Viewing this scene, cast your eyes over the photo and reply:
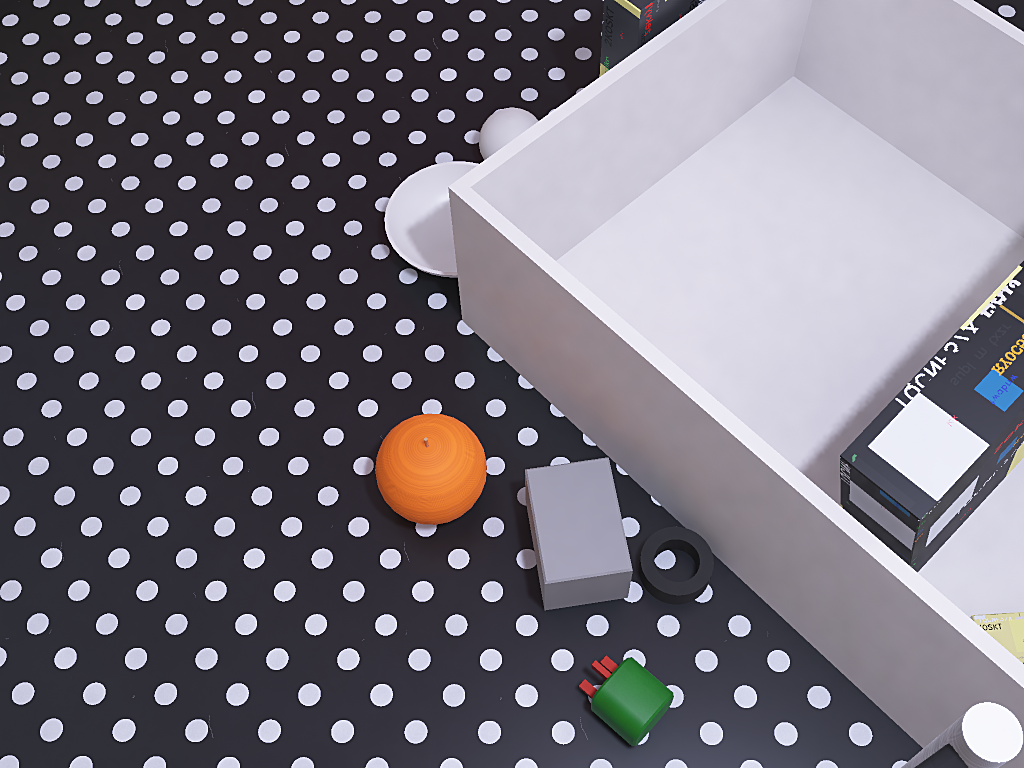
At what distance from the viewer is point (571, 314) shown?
2.632ft

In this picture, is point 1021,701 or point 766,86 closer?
point 1021,701

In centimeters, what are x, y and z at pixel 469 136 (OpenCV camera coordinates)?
(-3.8, -21.9, 107.1)

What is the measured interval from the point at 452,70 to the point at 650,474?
45.3 centimetres

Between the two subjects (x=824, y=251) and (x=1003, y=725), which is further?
(x=824, y=251)

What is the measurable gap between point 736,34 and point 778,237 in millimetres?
168

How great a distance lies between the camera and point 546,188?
0.91m

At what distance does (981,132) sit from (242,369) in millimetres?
616

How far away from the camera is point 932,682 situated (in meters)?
0.73

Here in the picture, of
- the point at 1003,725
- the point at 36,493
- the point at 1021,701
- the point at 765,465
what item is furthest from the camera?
the point at 36,493

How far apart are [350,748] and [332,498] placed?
18.4cm

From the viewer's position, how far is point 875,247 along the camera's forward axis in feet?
3.28

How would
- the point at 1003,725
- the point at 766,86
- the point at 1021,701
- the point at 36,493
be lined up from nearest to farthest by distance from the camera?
the point at 1003,725 → the point at 1021,701 → the point at 36,493 → the point at 766,86

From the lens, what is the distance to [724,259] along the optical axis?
1.00 m

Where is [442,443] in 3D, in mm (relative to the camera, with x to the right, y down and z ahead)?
(-48, 41, 841)

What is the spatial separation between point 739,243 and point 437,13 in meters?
0.38

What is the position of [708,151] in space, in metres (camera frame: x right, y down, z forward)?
(0.171, -0.202, 1.053)

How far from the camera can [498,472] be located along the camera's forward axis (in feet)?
2.98

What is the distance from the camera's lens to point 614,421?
0.86m

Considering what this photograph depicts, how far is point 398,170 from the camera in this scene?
1.05m

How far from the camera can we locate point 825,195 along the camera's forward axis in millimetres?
1026

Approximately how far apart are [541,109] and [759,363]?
316mm
